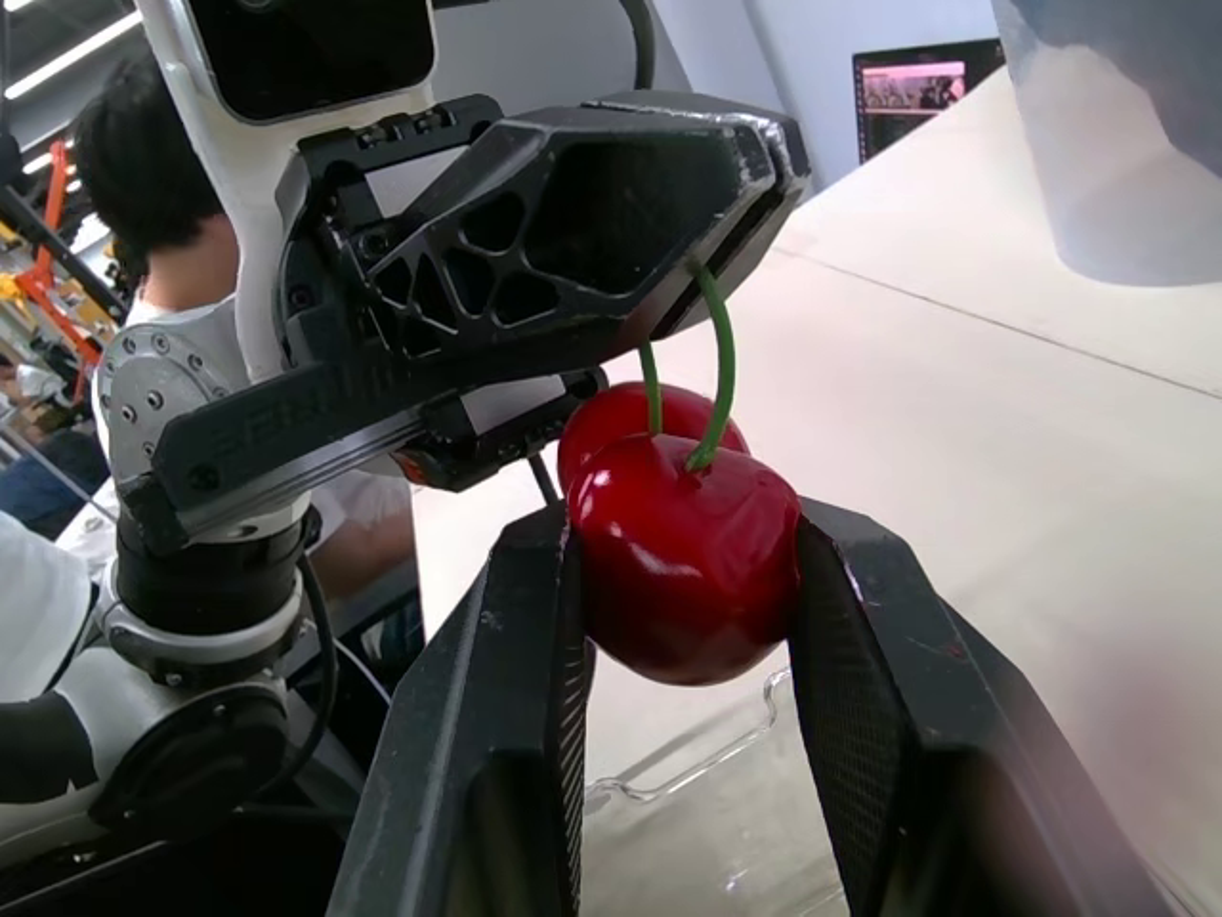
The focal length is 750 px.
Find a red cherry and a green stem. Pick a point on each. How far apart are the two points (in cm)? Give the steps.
Red cherry: pixel (690, 568), depth ≈ 7.9 cm
Green stem: pixel (722, 409), depth ≈ 8.5 cm
Gap in the image plane ≈ 1.8 cm
Depth gap = 8.5 - 7.9 = 0.6 cm
Total distance = √(gap in the image plane² + depth gap²) = √(1.8² + 0.6²) = 1.9 cm
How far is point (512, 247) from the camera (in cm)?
7.7
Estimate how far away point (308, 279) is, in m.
0.130
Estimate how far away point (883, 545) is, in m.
0.074
